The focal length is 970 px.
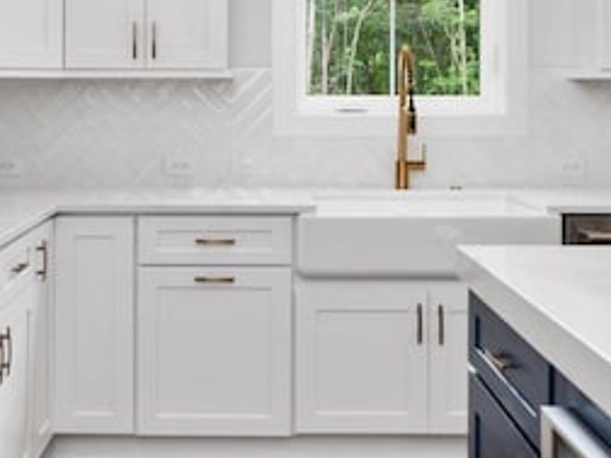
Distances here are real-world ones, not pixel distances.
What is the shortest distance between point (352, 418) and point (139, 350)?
0.77m

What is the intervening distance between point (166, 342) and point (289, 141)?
1059 mm

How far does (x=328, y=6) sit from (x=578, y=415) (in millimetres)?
2963

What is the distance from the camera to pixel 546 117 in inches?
159

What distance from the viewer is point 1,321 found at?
261 centimetres

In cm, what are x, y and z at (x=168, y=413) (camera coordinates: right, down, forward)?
(-48, 63, 340)

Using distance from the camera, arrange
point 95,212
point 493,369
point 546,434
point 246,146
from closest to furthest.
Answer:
point 546,434 < point 493,369 < point 95,212 < point 246,146

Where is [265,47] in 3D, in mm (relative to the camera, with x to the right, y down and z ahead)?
(-166, -750, 3943)

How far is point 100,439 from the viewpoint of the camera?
3.45 m

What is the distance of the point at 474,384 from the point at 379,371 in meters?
1.39

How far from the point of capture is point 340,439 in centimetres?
352

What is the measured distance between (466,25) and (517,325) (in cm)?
271

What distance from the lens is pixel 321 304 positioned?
340 centimetres

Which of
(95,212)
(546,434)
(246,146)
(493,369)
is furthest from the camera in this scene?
(246,146)

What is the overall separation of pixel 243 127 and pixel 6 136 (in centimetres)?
97

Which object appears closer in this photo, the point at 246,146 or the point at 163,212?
the point at 163,212

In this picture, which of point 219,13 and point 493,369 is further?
point 219,13

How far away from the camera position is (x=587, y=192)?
3820 mm

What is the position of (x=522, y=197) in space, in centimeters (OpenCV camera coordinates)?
(80, -12, 366)

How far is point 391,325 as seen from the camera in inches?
134

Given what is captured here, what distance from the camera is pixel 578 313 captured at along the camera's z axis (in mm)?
1462

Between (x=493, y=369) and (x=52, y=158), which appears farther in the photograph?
(x=52, y=158)

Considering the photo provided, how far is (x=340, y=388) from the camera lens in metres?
3.43
